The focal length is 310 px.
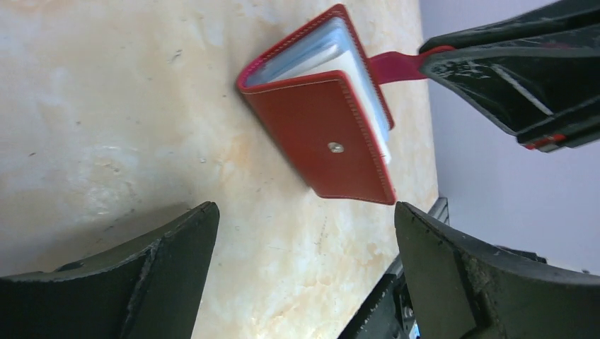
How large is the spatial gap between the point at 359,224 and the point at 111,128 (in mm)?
248

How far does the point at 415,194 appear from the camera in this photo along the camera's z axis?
19.85 inches

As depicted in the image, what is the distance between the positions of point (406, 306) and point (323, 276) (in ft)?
0.663

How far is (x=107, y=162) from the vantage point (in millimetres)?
123

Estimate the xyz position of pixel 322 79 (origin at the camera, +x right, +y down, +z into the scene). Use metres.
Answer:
(0.008, -0.043, 0.146)

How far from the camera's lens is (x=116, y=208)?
4.90 inches

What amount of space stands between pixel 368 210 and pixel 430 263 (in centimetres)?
23.5

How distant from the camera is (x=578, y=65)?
156 millimetres

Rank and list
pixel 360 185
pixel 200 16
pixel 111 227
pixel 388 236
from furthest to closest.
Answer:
pixel 388 236
pixel 360 185
pixel 200 16
pixel 111 227

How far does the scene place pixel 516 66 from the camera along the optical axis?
0.164m

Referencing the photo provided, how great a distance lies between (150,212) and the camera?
0.446 ft

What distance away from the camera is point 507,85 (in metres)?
0.174

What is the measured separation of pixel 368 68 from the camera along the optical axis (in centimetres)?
20.2

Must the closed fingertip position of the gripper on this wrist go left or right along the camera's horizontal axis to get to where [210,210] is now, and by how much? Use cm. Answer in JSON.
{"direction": "left", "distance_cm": 4.2}

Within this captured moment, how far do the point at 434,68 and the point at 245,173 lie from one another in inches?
4.99

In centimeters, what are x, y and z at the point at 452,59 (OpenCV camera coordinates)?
(8.0, -6.0, 16.5)

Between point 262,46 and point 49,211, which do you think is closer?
point 49,211

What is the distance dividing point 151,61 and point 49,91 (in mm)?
44

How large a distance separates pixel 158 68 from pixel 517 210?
737 mm

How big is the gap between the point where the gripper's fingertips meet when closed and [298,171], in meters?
0.085

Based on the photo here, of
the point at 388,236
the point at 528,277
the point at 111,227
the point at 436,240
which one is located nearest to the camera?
the point at 528,277

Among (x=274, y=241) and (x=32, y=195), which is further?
(x=274, y=241)

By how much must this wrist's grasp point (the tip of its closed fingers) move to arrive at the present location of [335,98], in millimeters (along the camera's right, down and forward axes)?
(15, -55, 4)

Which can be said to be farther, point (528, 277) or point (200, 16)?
point (200, 16)

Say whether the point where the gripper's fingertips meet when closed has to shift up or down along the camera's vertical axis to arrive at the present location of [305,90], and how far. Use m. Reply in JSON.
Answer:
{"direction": "up", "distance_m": 0.060}

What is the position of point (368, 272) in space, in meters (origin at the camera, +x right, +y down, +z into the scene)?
(0.068, 0.111, 0.329)

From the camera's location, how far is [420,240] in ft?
0.375
